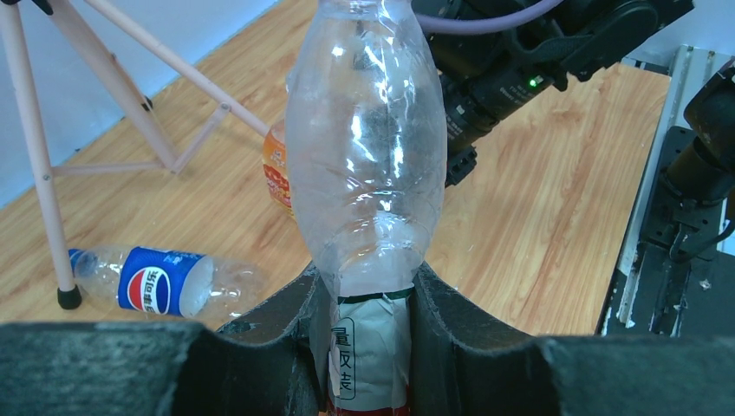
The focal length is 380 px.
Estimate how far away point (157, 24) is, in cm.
59.5
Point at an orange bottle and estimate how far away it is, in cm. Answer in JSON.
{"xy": [274, 145], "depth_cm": 34.3}
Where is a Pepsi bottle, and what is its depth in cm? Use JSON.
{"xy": [161, 282], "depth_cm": 37.0}
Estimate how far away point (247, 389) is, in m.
0.05
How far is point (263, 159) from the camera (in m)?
0.36
